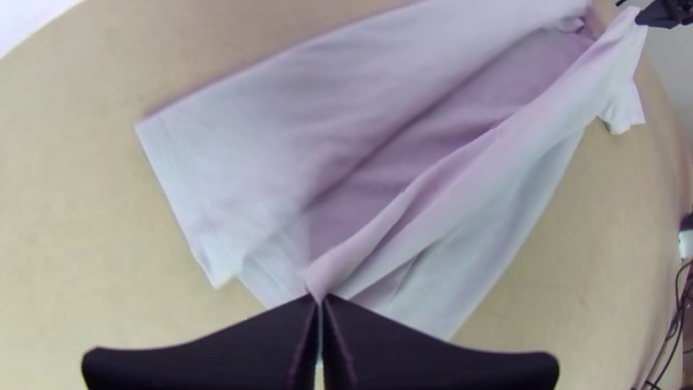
How far are the shirt at pixel <264, 138> and pixel <579, 42> from each other?
Options: 31.5 cm | 44.2 cm | 22.5 cm
-> 44.2 cm
How far apart are pixel <464, 282> and pixel <54, 241> in real space, point to point?
Options: 29.7 cm | 20.7 cm
-> 29.7 cm
So is pixel <523, 265> further from the camera than 40 cm, would you say?
Options: Yes | No
-> No
Depth reading at the shirt at pixel <264, 138>?
Options: 22.6 cm | 15.7 cm
-> 22.6 cm
